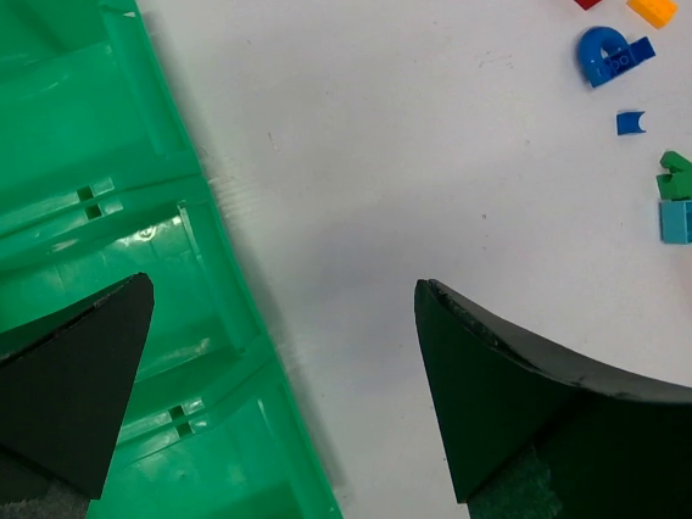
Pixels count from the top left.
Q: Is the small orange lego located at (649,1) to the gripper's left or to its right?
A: Right.
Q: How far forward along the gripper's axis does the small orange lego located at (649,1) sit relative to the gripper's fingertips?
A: 10.8 inches ahead.
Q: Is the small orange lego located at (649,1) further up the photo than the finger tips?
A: Yes.
